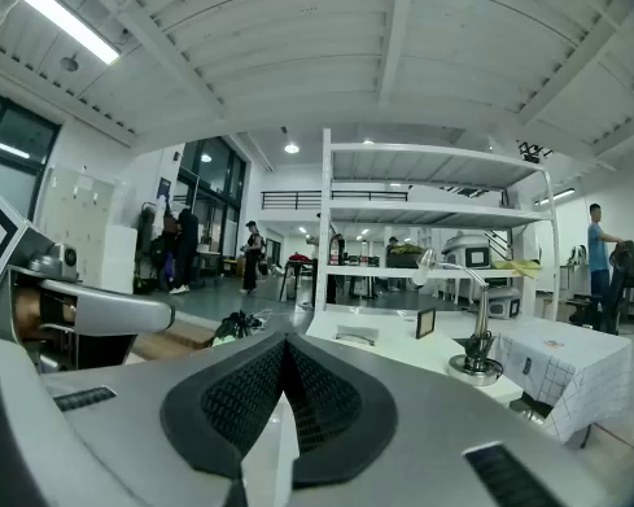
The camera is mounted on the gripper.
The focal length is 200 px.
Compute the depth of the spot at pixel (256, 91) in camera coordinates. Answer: Approx. 169 centimeters.
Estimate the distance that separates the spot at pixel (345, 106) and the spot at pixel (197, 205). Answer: Approx. 428 centimeters.
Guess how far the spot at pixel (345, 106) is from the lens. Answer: Approx. 182 centimeters.
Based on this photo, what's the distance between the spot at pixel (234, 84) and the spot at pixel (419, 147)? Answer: Approx. 197 centimeters.
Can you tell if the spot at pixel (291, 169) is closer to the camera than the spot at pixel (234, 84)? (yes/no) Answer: No.
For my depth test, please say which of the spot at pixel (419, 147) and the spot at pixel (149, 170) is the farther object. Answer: The spot at pixel (149, 170).
